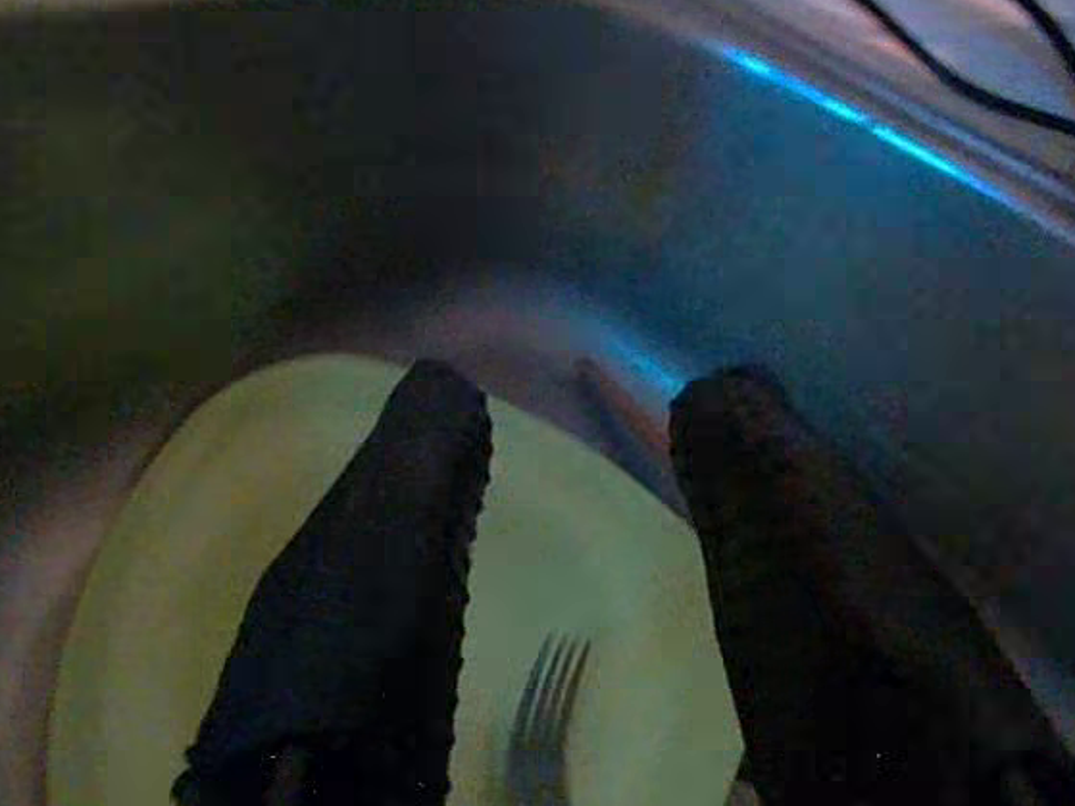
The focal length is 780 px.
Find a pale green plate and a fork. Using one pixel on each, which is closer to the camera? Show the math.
Pale green plate: pixel (579, 553), depth ≈ 29.4 cm
Fork: pixel (535, 778), depth ≈ 23.4 cm
Depths: 23.4 < 29.4
Closer: fork
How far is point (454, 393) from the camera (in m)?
0.09
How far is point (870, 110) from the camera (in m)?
0.30
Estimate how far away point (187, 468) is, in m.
0.28
